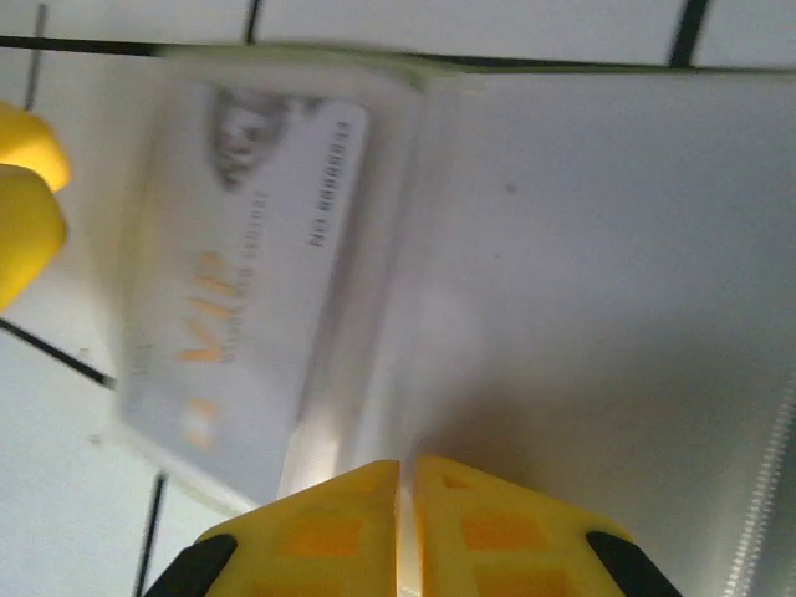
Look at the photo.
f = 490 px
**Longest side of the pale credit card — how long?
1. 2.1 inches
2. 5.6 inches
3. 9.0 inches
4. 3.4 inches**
4

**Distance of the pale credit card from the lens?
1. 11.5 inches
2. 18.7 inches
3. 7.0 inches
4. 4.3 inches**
4

